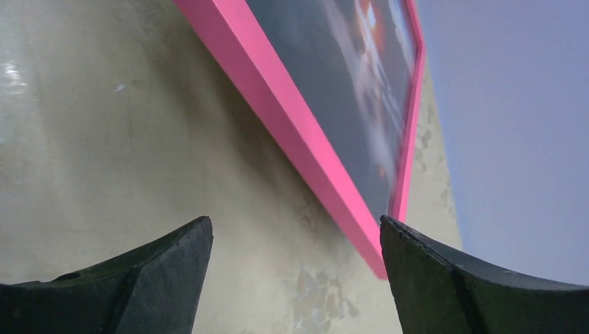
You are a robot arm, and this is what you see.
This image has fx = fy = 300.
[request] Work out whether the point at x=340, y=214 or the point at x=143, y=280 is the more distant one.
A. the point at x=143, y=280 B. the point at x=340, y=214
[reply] B. the point at x=340, y=214
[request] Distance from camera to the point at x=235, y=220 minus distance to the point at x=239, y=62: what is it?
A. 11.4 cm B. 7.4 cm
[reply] A. 11.4 cm
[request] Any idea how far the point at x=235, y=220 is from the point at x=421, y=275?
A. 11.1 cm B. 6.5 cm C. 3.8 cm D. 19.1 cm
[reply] D. 19.1 cm
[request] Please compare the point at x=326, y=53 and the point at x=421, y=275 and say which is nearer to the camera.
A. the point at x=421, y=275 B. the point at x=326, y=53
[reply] A. the point at x=421, y=275
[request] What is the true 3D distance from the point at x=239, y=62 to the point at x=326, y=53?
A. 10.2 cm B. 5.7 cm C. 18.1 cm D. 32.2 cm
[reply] A. 10.2 cm
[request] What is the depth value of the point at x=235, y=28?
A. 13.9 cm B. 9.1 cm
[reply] A. 13.9 cm
